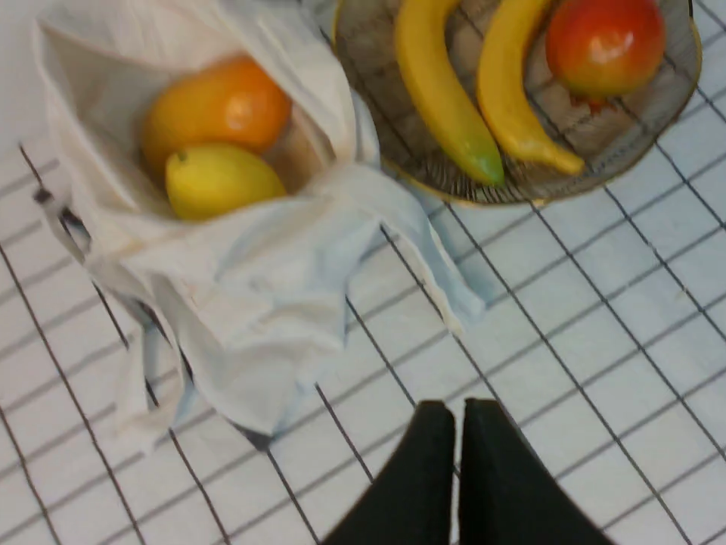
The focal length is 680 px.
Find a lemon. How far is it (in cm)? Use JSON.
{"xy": [221, 181], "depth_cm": 39.3}
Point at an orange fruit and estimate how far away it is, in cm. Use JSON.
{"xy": [216, 113], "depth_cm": 42.7}
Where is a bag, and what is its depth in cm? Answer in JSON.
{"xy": [243, 288], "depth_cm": 38.6}
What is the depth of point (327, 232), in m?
0.39
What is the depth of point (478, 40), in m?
0.49
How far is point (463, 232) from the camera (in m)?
0.47
